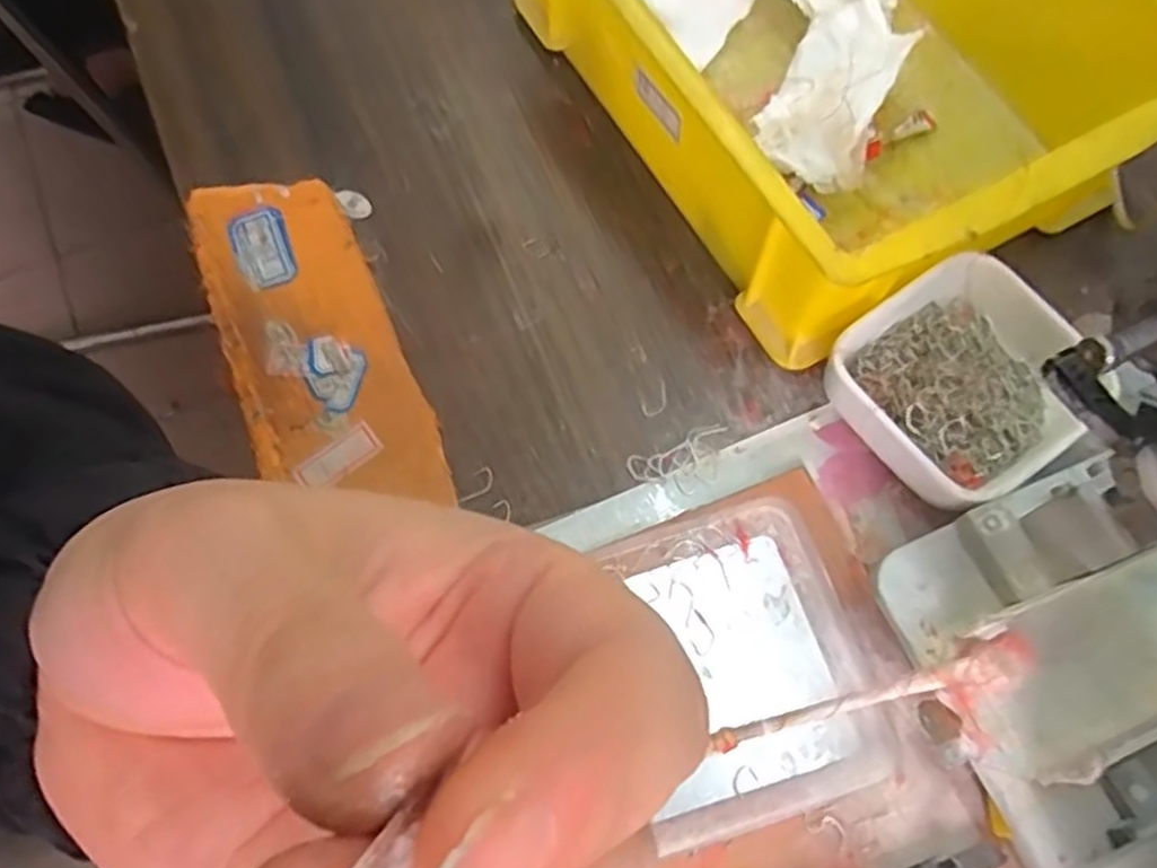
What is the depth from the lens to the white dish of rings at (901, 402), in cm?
31.3
